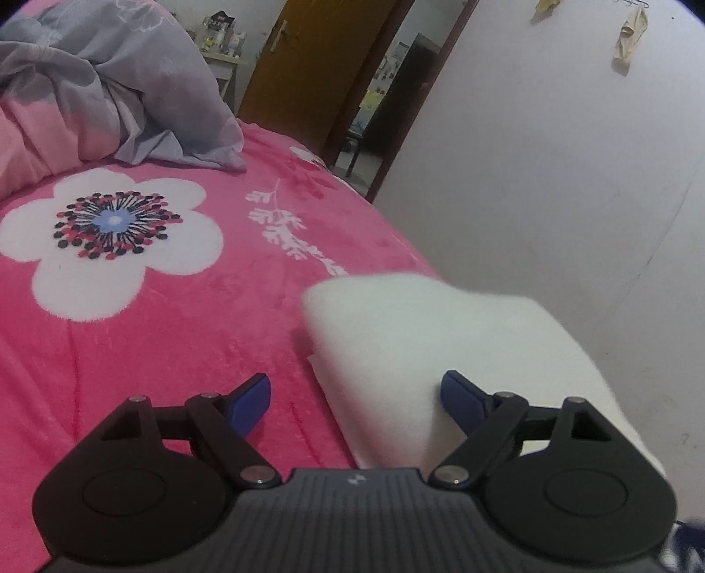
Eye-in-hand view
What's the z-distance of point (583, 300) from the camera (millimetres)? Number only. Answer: 809
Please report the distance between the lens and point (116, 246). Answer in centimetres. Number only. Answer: 22.7
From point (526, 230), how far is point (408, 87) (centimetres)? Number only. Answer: 167.4
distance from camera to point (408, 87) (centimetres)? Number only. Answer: 199.2
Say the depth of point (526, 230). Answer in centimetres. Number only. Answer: 96.0
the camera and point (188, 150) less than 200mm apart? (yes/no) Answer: no
